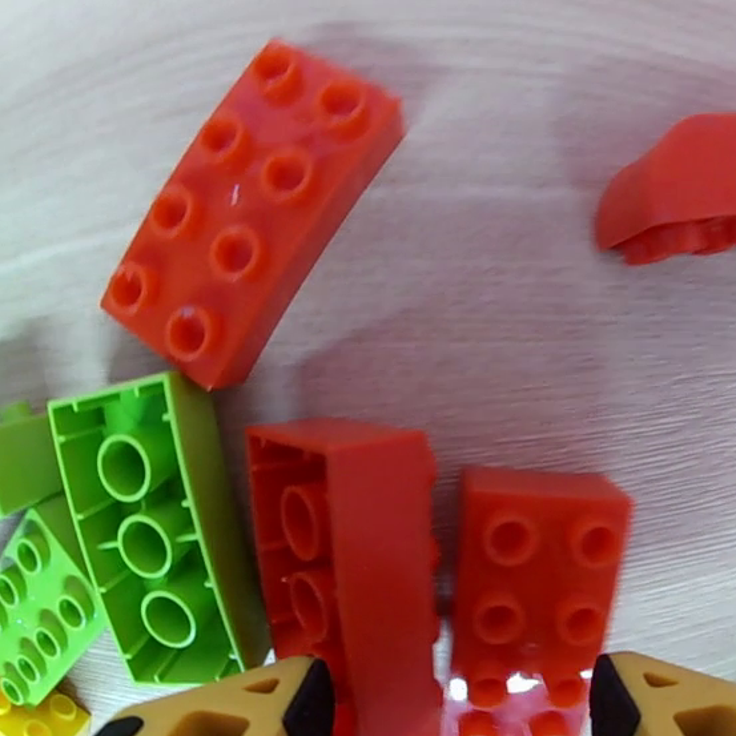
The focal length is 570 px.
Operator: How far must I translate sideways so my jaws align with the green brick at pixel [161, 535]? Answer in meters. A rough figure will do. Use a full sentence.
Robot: The lateral offset of the green brick at pixel [161, 535] from the gripper fingertips is 0.06 meters to the left.
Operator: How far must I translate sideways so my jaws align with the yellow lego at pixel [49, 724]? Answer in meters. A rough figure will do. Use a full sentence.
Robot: The lateral offset of the yellow lego at pixel [49, 724] from the gripper fingertips is 0.12 meters to the left.
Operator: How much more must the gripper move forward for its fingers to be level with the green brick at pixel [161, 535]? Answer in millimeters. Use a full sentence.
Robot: The forward distance from the fingertips along the gripper's pointing direction to the green brick at pixel [161, 535] is 19 millimeters.
